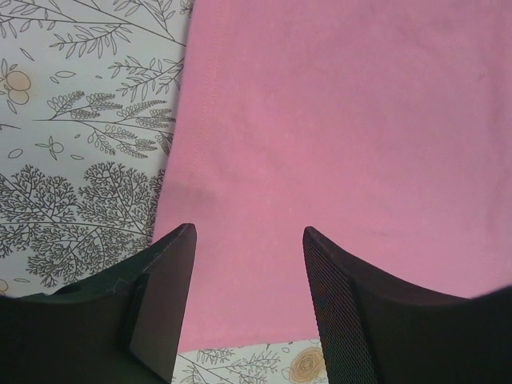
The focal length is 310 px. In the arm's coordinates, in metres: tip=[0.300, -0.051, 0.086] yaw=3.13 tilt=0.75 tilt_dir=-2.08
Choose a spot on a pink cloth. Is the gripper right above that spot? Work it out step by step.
Pink cloth: pixel (353, 119)
Spot straight below the gripper: (204, 199)
Error right in the image ≈ 0.118 m
Error up in the image ≈ 0.053 m
Image right, in the arm's axes = (cos(yaw), sin(yaw)) = (cos(3.13), sin(3.13)) = (-1.000, 0.012)
Image up, in the arm's axes = (-sin(yaw), cos(yaw)) = (-0.012, -1.000)
Move = error right * image right + error up * image up = 0.118 * (-1.000, 0.012) + 0.053 * (-0.012, -1.000) = (-0.119, -0.052) m
Target = tip + move = (0.300, -0.051) + (-0.119, -0.052) = (0.181, -0.103) m
Length of the move = sqrt((-0.119)^2 + (-0.052)^2) = 0.130 m
Lined up (within 0.02 m)? 0.130 >= 0.02, so no
